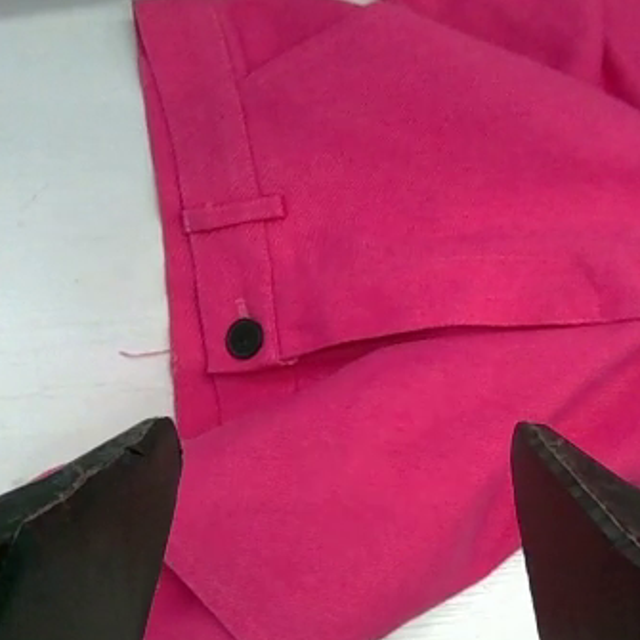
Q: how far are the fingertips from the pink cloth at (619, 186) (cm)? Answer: 26.4 cm
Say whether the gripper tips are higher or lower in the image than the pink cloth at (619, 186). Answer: lower
